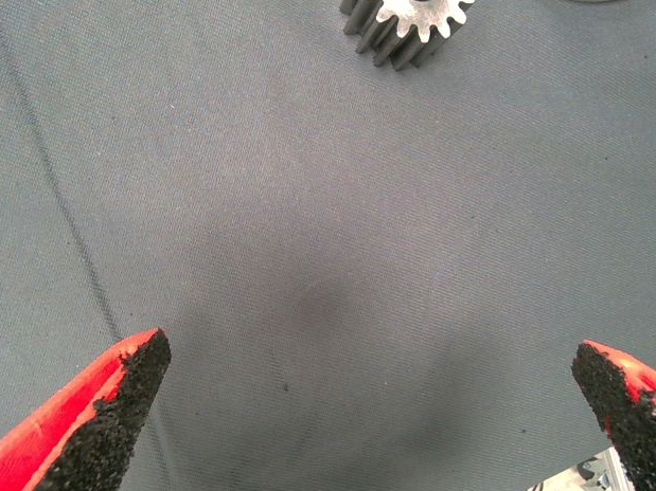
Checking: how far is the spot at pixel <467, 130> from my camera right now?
about 16.5 centimeters
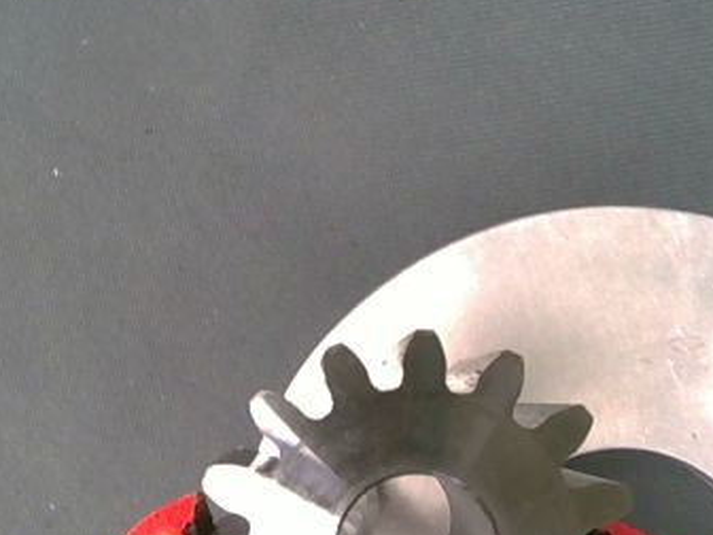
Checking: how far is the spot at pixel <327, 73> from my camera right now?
about 15.9 centimeters
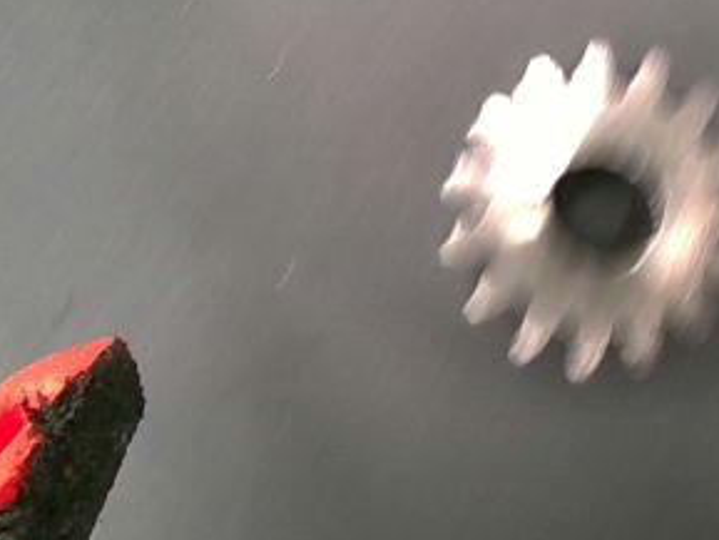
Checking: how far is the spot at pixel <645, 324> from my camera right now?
about 12.1 centimeters
